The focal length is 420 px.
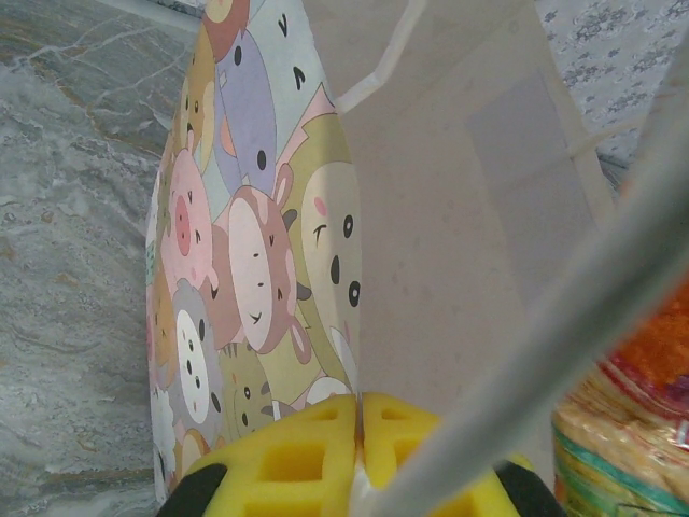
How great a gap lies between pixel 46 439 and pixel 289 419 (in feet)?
0.901

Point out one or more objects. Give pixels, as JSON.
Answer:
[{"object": "white cord handle", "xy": [581, 323]}]

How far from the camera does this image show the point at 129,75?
35.1 cm

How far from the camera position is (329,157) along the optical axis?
7.0 cm

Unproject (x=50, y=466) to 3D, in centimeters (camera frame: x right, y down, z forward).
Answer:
(-18.8, 13.1, 26.3)

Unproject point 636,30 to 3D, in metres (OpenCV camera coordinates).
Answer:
(0.319, -0.254, 0.464)

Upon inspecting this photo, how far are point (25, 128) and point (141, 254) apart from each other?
0.121m

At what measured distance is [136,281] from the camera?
0.314m

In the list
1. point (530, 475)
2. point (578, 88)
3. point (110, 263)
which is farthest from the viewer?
point (578, 88)

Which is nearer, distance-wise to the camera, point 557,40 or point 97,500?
point 97,500

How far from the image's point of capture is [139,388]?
0.976ft

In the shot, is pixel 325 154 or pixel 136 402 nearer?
pixel 325 154

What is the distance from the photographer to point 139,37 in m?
0.364

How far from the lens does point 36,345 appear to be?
0.275 meters

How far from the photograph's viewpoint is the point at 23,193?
29.3cm

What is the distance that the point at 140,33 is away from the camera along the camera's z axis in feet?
1.200

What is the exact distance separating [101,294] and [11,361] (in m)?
0.065

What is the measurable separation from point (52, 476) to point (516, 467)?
310 millimetres
